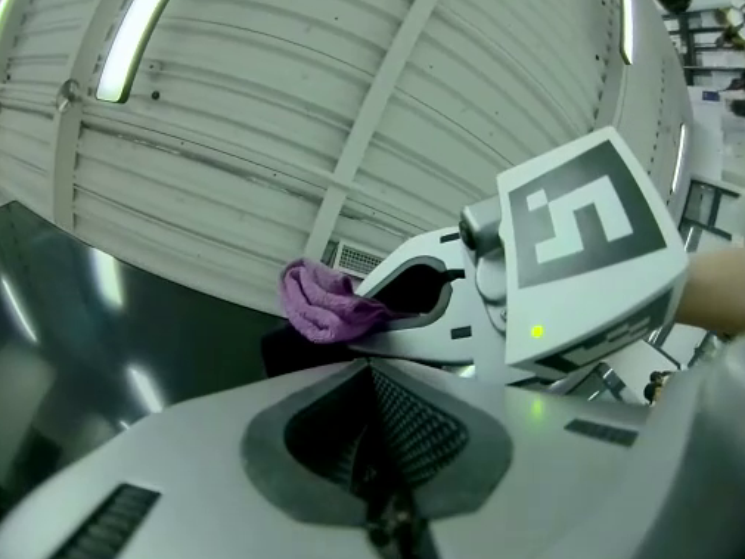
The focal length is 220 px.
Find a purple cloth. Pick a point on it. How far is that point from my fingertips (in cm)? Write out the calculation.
Where the fingertips would meet: pixel (378, 352), depth: about 11.0 cm
Purple cloth: pixel (322, 304), depth: about 12.9 cm
Forward = object depth - fingertip depth = 12.9 - 11.0 = 1.9 cm
Right of the fingertips: about -3.2 cm
Down from the fingertips: about -2.1 cm
Straight-line distance = sqrt(forward^2 + right^2 + down^2) = sqrt(1.9^2 + (-3.2)^2 + (-2.1)^2) = 4.3 cm
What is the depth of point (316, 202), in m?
1.297
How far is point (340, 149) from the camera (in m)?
1.203
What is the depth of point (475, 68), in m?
1.099
